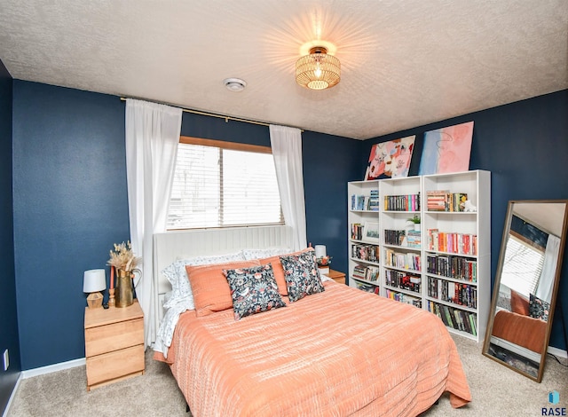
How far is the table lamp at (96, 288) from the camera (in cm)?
265.8
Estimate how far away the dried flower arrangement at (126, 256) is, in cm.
277.3
